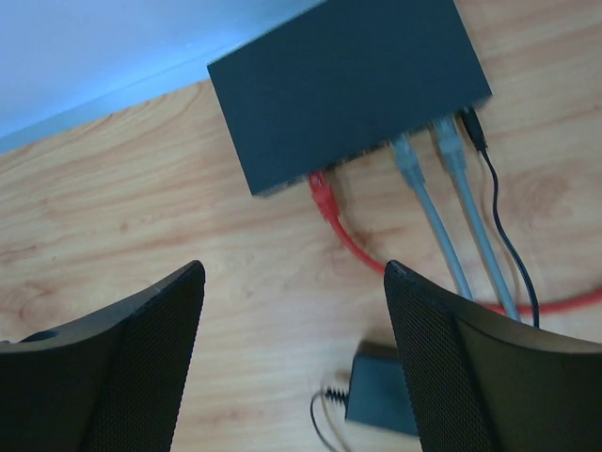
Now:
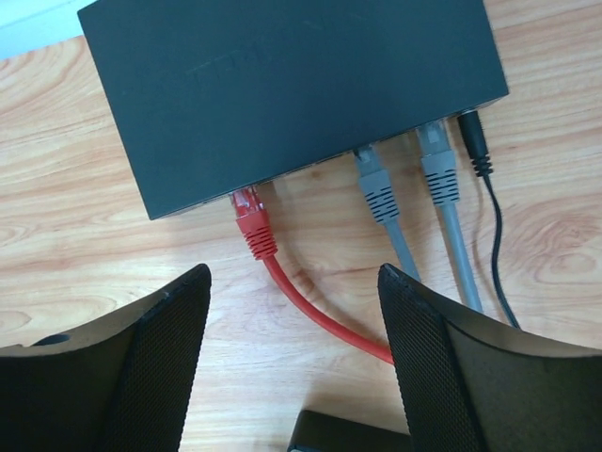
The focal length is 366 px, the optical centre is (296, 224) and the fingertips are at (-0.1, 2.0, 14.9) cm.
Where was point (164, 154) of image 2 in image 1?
[262, 150]
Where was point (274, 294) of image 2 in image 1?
[337, 251]
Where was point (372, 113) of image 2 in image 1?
[402, 114]
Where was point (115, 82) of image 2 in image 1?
[229, 105]
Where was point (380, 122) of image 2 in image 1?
[408, 119]
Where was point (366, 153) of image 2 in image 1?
[400, 142]
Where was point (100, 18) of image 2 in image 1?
[222, 67]
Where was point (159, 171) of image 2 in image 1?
[258, 161]
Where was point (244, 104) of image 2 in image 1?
[315, 114]
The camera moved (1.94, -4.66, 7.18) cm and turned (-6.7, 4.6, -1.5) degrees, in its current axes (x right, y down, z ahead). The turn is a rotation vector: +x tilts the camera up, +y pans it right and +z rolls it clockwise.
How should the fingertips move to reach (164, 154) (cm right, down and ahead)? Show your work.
Same point in image 1: (262, 150)
Lens distortion: small
With the camera's turn undone = (262, 150) rotated by (6.7, -4.6, 1.5) degrees = (233, 102)
Parallax in x = 233 − 164 = 69 px
Pixels from centre = 233 − 296 = -63 px
Depth = (focal length × move right − pixels from centre × move ahead) ÷ parallax = (366 × 1.94 − (-63) × 7.18) ÷ 69 = (710.04 − (-452.34)) ÷ 69 = 1162.38 ÷ 69 = 16.8 cm
Right of the camera = (x − centre x) × depth ÷ focal length = (164 − 296) × 16.8 ÷ 366 = -6.1 cm
Down from the camera = (y − centre y) × depth ÷ focal length = (154 − 224) × 16.8 ÷ 366 = -3.2 cm
From the fingertips = (right, down, depth) − fingertips = (-6.1, -3.2, 16.8) − (-0.1, 2.0, 14.9) = (-6.0, -5.2, 1.9) cm
Would the fingertips close on that exact spot? no
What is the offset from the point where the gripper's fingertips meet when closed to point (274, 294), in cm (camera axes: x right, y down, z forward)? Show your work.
Same point in image 1: (337, 251)
Lens distortion: small
With the camera's turn undone = (337, 251) rotated by (6.7, -4.6, 1.5) degrees = (307, 209)
Parallax in y = 209 − 294 = -85 px
Pixels from centre = 209 − 224 = -15 px
Depth = (focal length × move down − pixels from centre × move ahead) ÷ parallax = (366 × (-4.66) − (-15) × 7.18) ÷ (-85) = (-1705.56 − (-107.7)) ÷ (-85) = -1597.86 ÷ (-85) = 18.8 cm
Right of the camera = (x − centre x) × depth ÷ focal length = (274 − 296) × 18.8 ÷ 366 = -1.1 cm
Down from the camera = (y − centre y) × depth ÷ focal length = (294 − 224) × 18.8 ÷ 366 = 3.6 cm
From the fingertips = (right, down, depth) − fingertips = (-1.1, 3.6, 18.8) − (-0.1, 2.0, 14.9) = (-1.0, 1.6, 3.9) cm
Would the fingertips close on that exact spot? no
